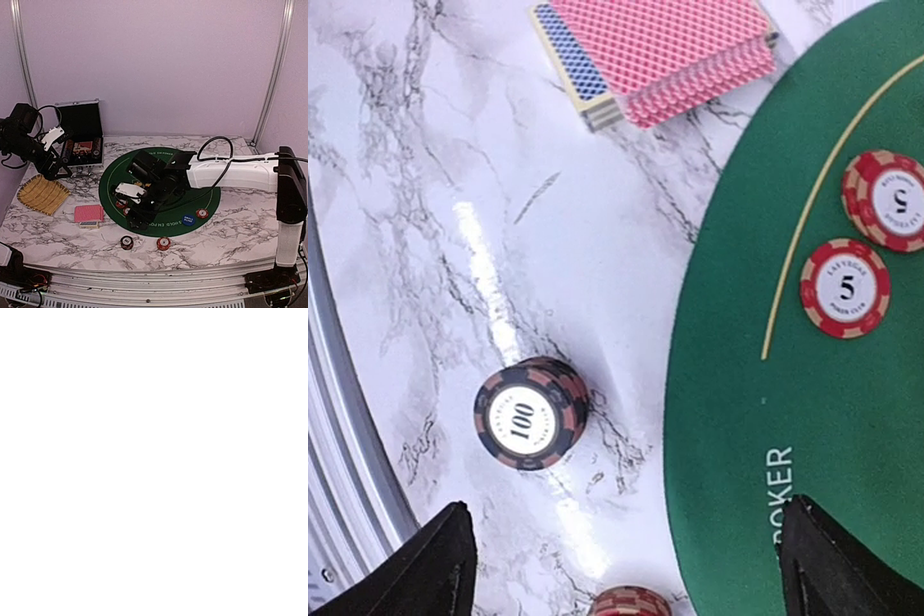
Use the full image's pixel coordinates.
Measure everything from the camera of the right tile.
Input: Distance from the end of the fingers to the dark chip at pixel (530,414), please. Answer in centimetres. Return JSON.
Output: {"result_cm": 7.1}
